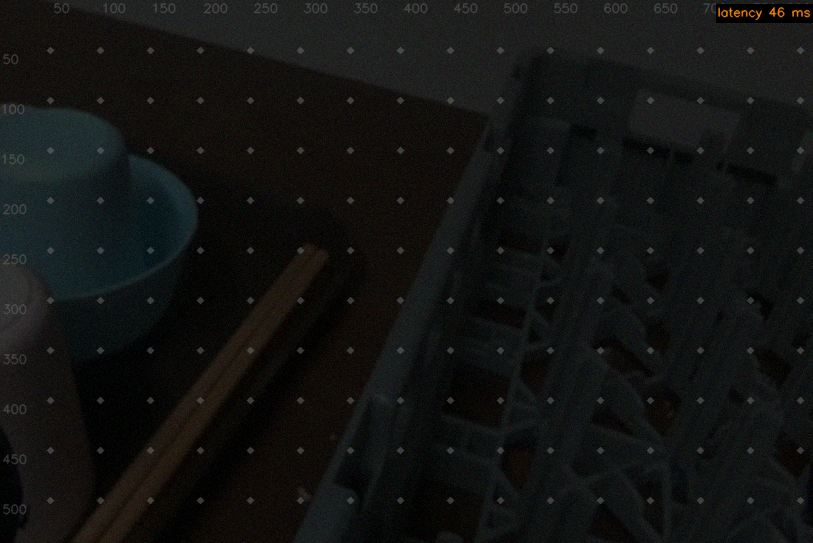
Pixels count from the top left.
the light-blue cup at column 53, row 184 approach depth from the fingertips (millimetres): 197
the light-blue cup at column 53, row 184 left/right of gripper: left
